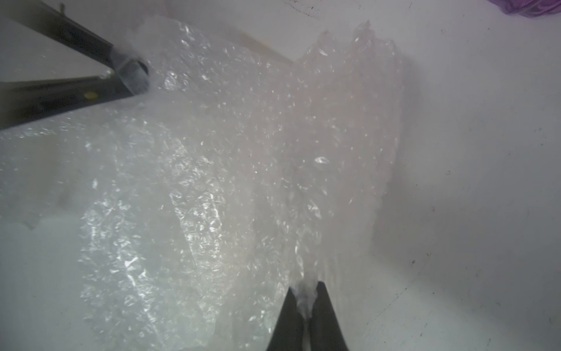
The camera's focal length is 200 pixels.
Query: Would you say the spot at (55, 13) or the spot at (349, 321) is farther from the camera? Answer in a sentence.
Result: As for the spot at (55, 13) and the spot at (349, 321), the farther away is the spot at (349, 321).
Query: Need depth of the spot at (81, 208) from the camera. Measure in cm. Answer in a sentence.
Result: In this image, the depth of the spot at (81, 208) is roughly 16.6 cm.
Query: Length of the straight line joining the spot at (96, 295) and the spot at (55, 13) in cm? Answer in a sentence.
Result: Going straight from the spot at (96, 295) to the spot at (55, 13) covers 18.5 cm.
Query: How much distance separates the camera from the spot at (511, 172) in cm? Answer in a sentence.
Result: From the viewpoint of this photo, the spot at (511, 172) is 16.6 cm away.
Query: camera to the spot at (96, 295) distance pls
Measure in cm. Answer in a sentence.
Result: The spot at (96, 295) appears at a camera distance of 16.4 cm.
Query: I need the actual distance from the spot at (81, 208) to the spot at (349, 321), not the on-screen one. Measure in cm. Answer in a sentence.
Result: The distance of the spot at (81, 208) from the spot at (349, 321) is about 24.3 cm.
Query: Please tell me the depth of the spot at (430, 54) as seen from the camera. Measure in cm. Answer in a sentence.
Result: The spot at (430, 54) has a depth from the camera of 17.8 cm.
